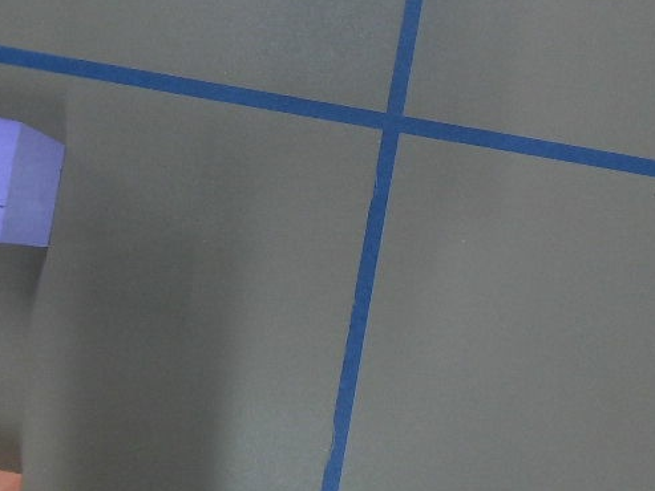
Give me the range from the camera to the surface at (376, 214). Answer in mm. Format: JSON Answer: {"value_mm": 367}
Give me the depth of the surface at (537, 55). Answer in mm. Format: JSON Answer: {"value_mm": 376}
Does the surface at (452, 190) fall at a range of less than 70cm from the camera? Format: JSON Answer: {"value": true}
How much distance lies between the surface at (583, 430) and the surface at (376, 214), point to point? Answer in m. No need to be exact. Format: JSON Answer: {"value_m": 0.18}
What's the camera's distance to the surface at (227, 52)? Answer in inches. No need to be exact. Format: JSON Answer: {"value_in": 14}
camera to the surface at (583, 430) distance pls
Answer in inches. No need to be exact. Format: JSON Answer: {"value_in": 15}
